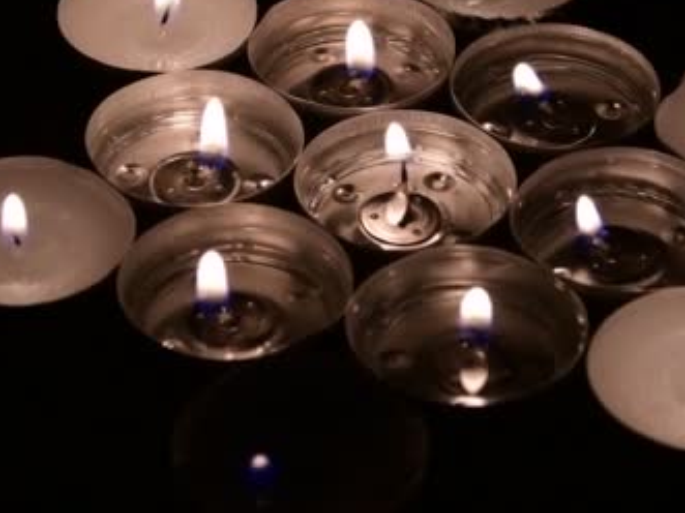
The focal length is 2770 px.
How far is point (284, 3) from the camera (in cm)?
48.4
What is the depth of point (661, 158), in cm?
45.8
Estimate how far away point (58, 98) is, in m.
0.47
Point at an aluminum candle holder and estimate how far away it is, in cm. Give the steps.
Position in the image: (466, 325)
Endpoints: (346, 321), (586, 329)
Apparent span = √((586 − 346)² + (329 − 321)²) = 240 px
Actual span ≈ 3.8 cm
Depth = focal length × actual span / apparent span = 2770 × 3.8 / 240 = 43.9 cm
